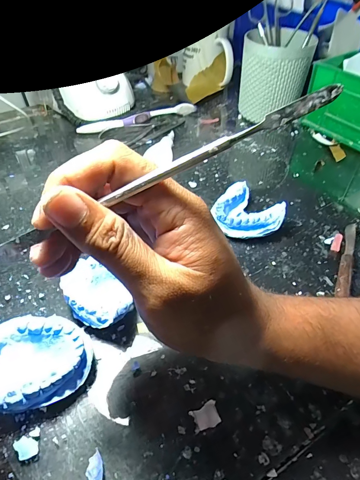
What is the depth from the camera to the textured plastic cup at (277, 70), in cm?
48.9
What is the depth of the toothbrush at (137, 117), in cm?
50.2
